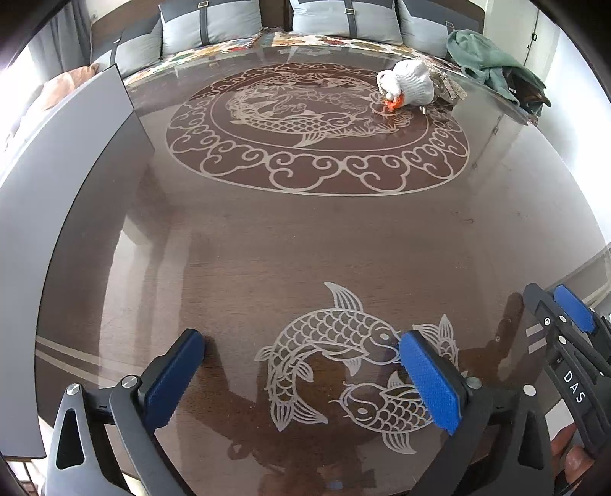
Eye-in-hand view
The point at (286, 461) is at a depth of 3.4 inches.
The camera is separated from the point at (412, 191) by 6.1 inches.
The actual distance between the point at (331, 313) and the point at (412, 191) is close to 4.4 inches.
The distance between the lens and the point at (402, 191) is 6.1 inches.
The real-world distance between the point at (402, 191) and the point at (375, 160) is approximately 1.4 inches.
The distance between the lens and the point at (375, 160) is 6.7 inches.
The distance from the camera to the point at (331, 313) is 4.7 inches.
